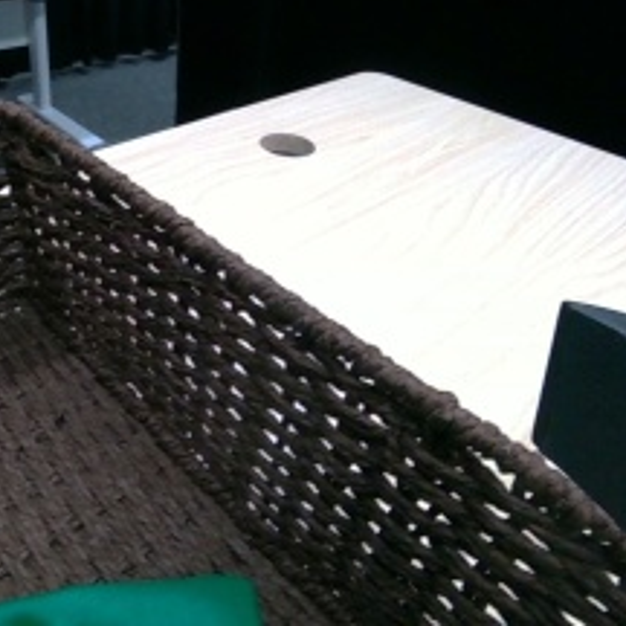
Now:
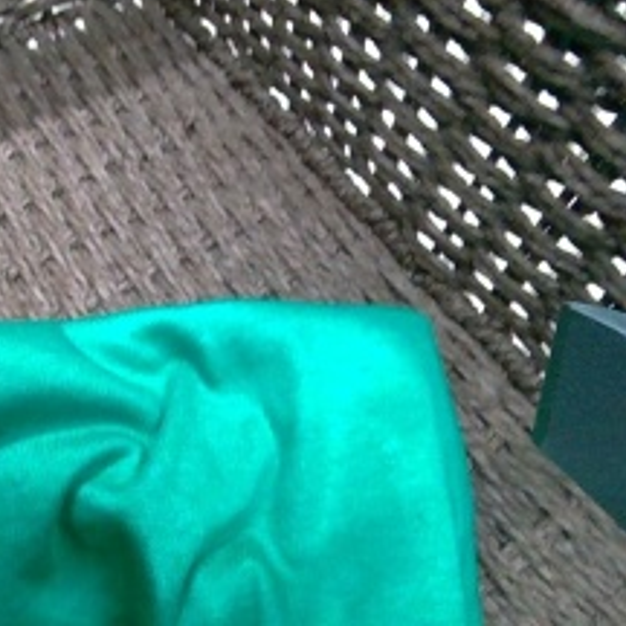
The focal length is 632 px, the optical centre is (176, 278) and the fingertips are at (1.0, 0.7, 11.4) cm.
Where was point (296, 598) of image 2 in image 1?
out of view
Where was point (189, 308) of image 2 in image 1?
[46, 597]
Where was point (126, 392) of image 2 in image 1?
out of view
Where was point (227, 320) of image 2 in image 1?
[75, 606]
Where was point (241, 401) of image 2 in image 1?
out of view
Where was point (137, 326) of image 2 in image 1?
[0, 618]
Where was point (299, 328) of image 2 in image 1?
[134, 607]
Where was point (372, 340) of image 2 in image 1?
[197, 611]
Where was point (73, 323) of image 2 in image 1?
out of view
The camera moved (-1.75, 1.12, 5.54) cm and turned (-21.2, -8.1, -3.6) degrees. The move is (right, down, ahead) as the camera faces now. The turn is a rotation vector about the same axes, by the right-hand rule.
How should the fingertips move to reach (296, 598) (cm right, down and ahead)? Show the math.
Same point in image 1: out of view, so can't triangulate
Estimated depth ~ 12.4 cm
Right of the camera = (x - centre x) * depth / focal length = (296 - 176) * 12.4 / 632 = 2.4 cm
Down from the camera = (y - centre y) * depth / focal length = (598 - 278) * 12.4 / 632 = 6.3 cm
From the fingertips = (right, down, depth) - fingertips = (2.4, 6.3, 12.4) - (1.0, 0.7, 11.4) = (1.4, 5.6, 1.0) cm
Would closing now pinch that exact spot? no
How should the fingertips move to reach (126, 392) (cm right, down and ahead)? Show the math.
Same point in image 1: out of view, so can't triangulate
Estimated depth ~ 14.3 cm
Right of the camera = (x - centre x) * depth / focal length = (126 - 176) * 14.3 / 632 = -1.1 cm
Down from the camera = (y - centre y) * depth / focal length = (392 - 278) * 14.3 / 632 = 2.6 cm
From the fingertips = (right, down, depth) - fingertips = (-1.1, 2.6, 14.3) - (1.0, 0.7, 11.4) = (-2.1, 1.9, 2.9) cm
Would closing now pinch that exact spot? no
